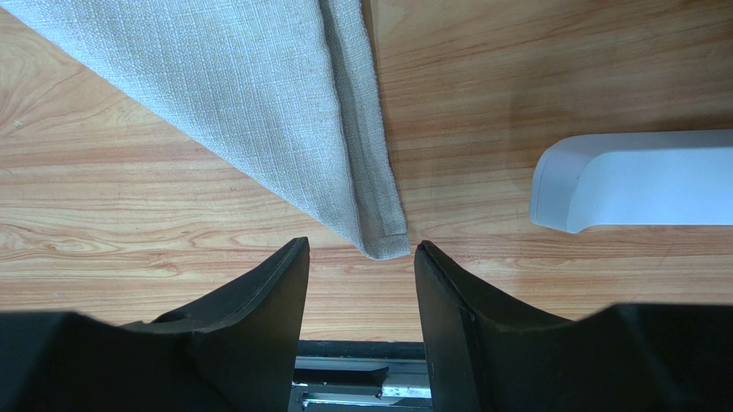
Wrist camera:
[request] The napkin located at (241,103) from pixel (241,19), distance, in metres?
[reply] 0.030 metres
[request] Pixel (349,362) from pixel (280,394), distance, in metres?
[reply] 0.141 metres
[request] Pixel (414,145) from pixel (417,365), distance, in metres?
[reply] 0.144 metres
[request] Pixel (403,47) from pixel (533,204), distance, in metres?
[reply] 0.072 metres
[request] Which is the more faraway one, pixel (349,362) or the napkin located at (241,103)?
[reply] Pixel (349,362)
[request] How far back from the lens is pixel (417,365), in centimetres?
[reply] 22.5 centimetres
